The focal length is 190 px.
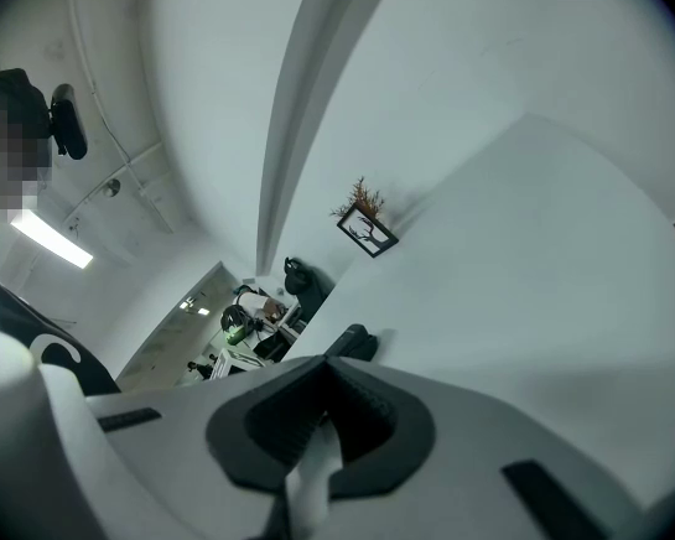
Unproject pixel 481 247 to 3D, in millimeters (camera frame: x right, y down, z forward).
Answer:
(217, -34, 241)

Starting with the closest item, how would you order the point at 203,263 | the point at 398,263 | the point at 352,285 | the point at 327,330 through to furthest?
the point at 398,263, the point at 327,330, the point at 352,285, the point at 203,263

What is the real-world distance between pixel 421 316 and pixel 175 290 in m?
3.310

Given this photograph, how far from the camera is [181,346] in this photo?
12.516 ft

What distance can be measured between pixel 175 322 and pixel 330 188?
5409mm

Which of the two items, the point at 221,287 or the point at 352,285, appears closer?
the point at 352,285

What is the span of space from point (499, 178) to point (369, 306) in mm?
411

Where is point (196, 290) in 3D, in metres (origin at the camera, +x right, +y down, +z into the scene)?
(-2.275, 0.335, 2.601)

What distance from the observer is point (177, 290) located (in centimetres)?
233.3

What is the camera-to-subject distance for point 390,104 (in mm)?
512

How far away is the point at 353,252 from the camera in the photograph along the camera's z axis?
1.253 m

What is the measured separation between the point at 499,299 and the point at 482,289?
3.2cm

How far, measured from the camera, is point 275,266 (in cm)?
235.0

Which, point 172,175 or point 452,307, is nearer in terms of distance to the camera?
point 452,307

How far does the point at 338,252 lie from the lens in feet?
4.406

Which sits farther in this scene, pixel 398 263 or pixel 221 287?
pixel 221 287

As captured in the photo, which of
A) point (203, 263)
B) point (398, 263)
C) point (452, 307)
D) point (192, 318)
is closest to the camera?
point (452, 307)

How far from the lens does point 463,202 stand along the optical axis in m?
0.378

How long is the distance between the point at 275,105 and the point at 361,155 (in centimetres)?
41.3

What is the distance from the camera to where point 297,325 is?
201.4 cm

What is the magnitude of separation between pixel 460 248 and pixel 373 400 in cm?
31.0

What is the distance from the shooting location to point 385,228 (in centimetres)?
61.5

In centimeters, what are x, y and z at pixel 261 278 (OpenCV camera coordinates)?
(-118.6, 12.8, 282.3)
